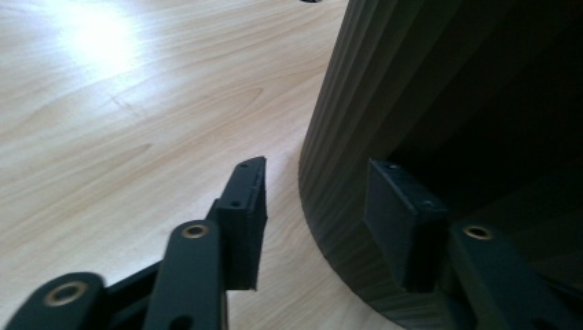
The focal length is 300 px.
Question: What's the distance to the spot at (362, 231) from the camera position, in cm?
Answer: About 13.3 cm.

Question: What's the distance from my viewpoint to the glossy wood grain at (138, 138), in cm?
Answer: The depth is 19.7 cm.

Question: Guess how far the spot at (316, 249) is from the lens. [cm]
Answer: Depth: 18.2 cm.

